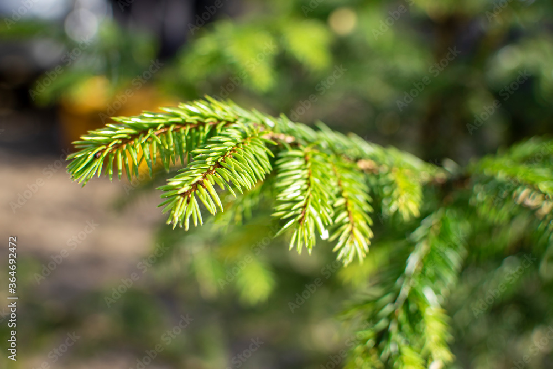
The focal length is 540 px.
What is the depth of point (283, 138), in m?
0.33
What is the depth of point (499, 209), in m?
0.34
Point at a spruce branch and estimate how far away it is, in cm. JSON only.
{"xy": [244, 163], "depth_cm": 30.2}
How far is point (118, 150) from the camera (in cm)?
30.5
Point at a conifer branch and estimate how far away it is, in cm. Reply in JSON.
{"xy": [218, 169], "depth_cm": 29.6}
